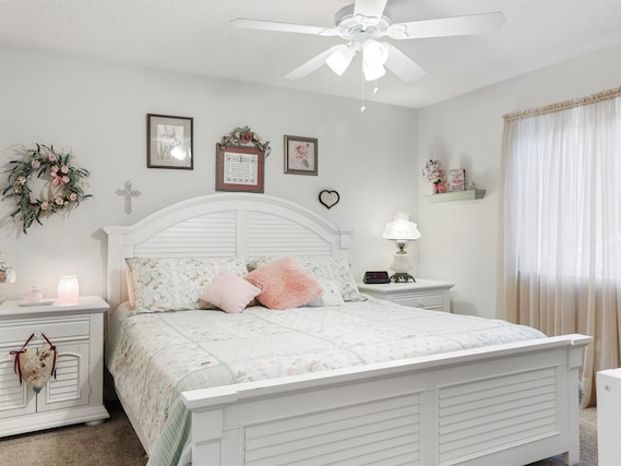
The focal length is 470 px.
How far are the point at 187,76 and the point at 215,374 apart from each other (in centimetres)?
269

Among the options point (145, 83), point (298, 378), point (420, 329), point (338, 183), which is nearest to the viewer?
point (298, 378)

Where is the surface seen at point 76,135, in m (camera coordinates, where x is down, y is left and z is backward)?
(-0.69, 1.65, -3.26)

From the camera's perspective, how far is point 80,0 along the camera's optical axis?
2513mm

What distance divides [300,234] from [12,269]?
210 centimetres

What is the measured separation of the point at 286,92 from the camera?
4035mm

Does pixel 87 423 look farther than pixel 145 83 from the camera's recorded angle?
No

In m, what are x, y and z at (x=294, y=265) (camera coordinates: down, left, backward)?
(0.23, 0.12, -3.30)

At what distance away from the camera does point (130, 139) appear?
3435 mm

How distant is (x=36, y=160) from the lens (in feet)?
10.0

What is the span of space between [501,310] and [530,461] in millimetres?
1742

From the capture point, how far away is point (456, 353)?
2.02 meters

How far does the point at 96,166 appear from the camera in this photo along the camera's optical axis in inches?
131

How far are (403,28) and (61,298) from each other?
2.57 meters

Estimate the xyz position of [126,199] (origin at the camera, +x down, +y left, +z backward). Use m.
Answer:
(-0.25, 1.36, -3.41)

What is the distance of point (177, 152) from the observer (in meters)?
3.58

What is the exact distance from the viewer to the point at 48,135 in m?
3.17

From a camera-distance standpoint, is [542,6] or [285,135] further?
[285,135]

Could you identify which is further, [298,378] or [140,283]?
[140,283]

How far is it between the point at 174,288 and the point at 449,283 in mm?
2507

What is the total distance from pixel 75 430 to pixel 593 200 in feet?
11.8

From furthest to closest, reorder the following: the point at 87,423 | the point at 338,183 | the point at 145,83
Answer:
the point at 338,183 > the point at 145,83 > the point at 87,423

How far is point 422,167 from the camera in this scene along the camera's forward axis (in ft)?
15.5
